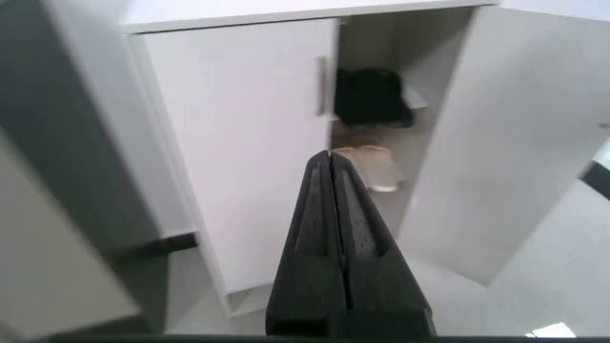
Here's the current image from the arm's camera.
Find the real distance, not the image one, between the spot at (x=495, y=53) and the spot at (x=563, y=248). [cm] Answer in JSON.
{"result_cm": 89.8}

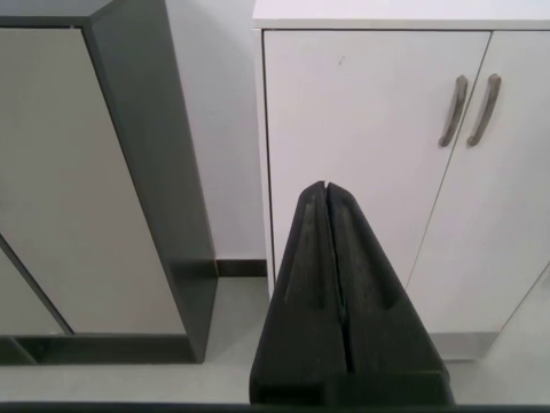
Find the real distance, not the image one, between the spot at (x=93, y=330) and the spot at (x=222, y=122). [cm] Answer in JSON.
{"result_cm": 53.1}

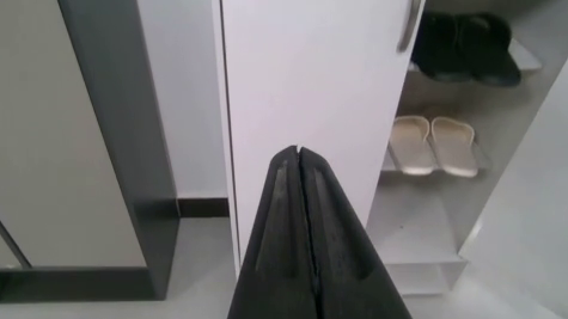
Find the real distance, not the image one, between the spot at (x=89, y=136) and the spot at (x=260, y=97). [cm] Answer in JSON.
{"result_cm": 27.7}

